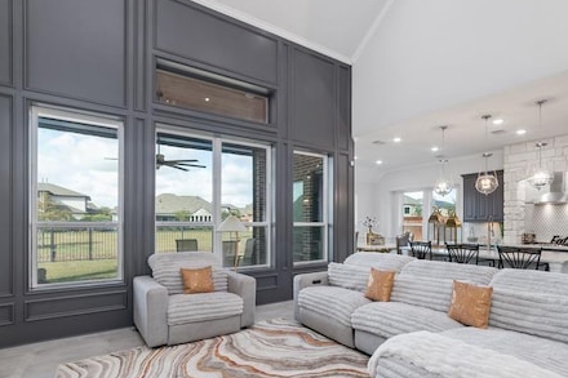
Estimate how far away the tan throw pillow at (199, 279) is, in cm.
397.6
